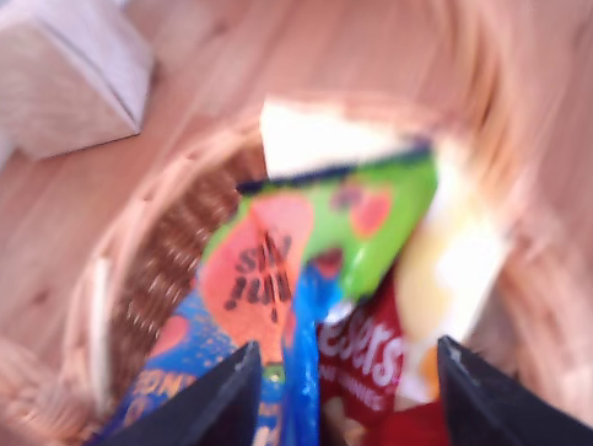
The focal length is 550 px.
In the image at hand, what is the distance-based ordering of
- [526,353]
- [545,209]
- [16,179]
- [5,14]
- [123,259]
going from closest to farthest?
1. [526,353]
2. [123,259]
3. [545,209]
4. [5,14]
5. [16,179]

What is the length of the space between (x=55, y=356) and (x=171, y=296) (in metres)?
0.182

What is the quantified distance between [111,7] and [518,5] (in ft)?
1.076

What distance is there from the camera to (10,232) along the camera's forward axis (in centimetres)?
48.8

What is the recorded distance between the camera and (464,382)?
10.7 centimetres

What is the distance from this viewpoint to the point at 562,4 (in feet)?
1.251

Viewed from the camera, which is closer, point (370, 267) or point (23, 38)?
point (370, 267)

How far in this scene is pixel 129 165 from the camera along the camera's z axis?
1.563ft

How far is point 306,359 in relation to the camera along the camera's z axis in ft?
0.491

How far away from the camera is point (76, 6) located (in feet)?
1.439

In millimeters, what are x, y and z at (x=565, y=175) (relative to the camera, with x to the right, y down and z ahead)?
(154, -28, 313)

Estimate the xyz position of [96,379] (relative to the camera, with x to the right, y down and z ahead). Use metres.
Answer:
(-0.075, 0.058, 0.212)

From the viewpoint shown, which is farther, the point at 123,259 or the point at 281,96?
the point at 281,96

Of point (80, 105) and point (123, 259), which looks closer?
point (123, 259)

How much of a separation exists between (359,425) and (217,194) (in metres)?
0.127

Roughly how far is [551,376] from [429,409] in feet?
0.135

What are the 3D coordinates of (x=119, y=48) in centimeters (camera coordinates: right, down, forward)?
(-14.8, -14.6, 48.2)

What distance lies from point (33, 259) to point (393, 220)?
371 millimetres

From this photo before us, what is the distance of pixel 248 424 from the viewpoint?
0.119m

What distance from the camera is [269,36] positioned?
0.500m

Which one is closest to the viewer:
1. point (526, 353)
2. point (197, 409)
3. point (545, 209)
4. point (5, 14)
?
point (197, 409)

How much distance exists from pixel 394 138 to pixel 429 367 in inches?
3.51

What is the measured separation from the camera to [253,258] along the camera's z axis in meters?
0.198
